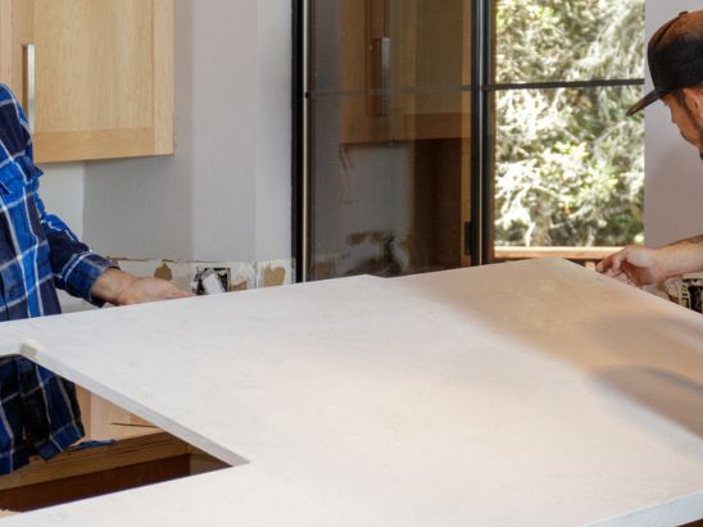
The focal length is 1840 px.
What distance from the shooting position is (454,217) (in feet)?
15.8

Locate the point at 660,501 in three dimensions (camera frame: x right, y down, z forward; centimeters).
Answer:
(41, 32, 249)

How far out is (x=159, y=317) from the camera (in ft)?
9.21

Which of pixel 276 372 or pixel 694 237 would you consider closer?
pixel 276 372

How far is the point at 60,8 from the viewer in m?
4.91

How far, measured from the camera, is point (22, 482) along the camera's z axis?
9.23ft

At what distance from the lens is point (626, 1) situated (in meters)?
4.48

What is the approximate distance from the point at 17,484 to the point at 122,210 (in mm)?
2571

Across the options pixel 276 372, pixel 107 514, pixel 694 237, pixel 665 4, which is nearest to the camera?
pixel 107 514

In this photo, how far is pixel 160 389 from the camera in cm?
249

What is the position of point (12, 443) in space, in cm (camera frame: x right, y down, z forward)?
(-53, 28, 283)

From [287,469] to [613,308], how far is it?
1175 mm

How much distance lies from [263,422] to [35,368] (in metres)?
0.57

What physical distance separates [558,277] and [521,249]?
48.8 inches

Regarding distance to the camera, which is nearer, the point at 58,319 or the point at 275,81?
the point at 58,319

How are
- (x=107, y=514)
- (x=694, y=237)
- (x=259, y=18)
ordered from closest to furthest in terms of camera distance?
(x=107, y=514)
(x=694, y=237)
(x=259, y=18)

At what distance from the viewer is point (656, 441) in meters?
2.74

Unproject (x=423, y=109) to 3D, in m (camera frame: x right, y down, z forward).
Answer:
(0.19, -0.40, 4.86)

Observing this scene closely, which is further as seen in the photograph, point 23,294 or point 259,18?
point 259,18

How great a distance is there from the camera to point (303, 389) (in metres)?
2.61

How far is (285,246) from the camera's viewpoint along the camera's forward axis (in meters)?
5.06

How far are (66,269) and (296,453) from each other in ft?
2.89

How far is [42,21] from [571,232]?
149 centimetres
